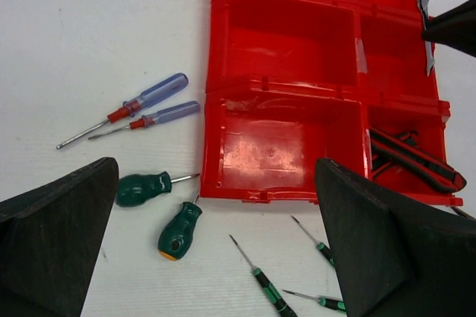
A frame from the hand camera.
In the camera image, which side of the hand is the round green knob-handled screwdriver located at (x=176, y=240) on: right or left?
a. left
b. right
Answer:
a
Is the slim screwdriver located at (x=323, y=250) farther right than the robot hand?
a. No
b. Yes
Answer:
b
